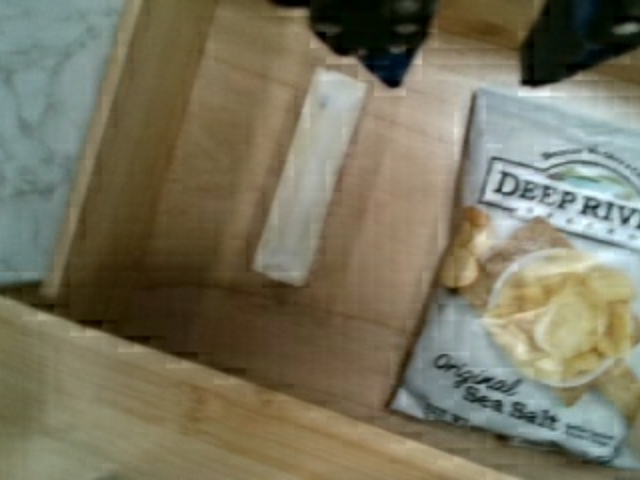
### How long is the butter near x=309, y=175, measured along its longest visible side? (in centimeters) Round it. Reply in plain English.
Probably 12 cm.

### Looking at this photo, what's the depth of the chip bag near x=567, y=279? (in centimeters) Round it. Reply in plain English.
About 31 cm.

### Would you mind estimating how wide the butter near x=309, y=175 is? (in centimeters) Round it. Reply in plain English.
Best guess: 3 cm.

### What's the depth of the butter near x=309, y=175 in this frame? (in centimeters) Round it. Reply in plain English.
Roughly 34 cm from the viewpoint.

